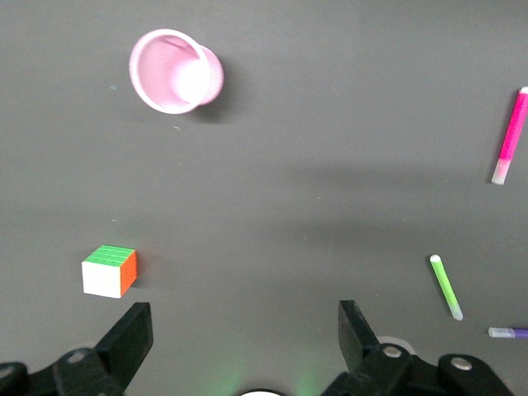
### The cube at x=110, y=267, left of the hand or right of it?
I'd say left.

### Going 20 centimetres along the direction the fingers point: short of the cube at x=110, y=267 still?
yes

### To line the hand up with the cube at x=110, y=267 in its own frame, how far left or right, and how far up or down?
Move 23.8 centimetres to the left and 7.3 centimetres down.

